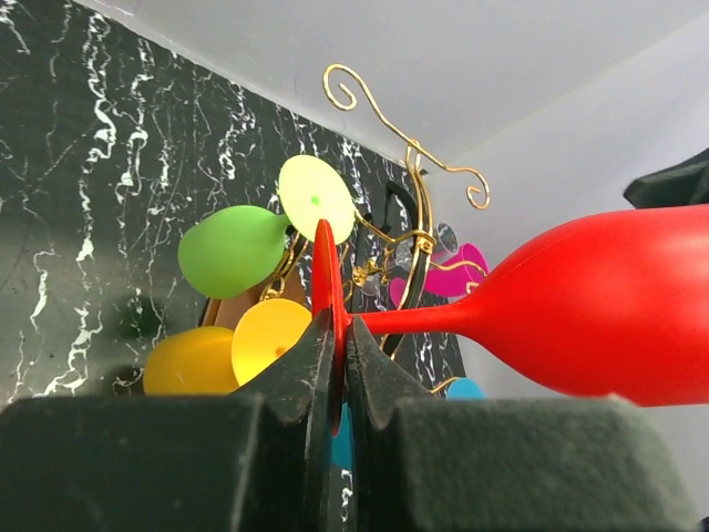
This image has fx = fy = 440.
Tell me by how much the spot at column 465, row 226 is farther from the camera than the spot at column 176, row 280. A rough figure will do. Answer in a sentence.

From the viewpoint, the spot at column 465, row 226 is farther than the spot at column 176, row 280 by approximately 0.49 metres.

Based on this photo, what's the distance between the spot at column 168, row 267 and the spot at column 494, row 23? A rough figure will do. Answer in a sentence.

The spot at column 168, row 267 and the spot at column 494, row 23 sit about 0.66 metres from each other.

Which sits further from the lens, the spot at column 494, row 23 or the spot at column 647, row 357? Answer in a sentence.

In this photo, of the spot at column 647, row 357 and the spot at column 494, row 23, the more distant one is the spot at column 494, row 23.

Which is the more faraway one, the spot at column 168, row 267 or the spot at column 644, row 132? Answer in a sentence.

Measured from the camera, the farther of the spot at column 168, row 267 and the spot at column 644, row 132 is the spot at column 644, row 132.

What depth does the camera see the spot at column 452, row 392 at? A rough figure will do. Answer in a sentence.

The camera is separated from the spot at column 452, row 392 by 0.39 metres.

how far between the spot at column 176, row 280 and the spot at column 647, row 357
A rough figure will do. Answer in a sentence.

The direct distance between the spot at column 176, row 280 and the spot at column 647, row 357 works out to 0.49 metres.

